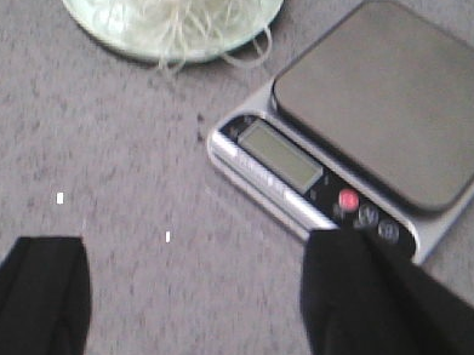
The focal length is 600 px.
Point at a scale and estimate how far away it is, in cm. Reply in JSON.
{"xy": [383, 127], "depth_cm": 38.5}
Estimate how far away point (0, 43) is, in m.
0.45
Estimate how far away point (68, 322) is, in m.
0.11
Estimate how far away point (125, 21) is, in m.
0.44
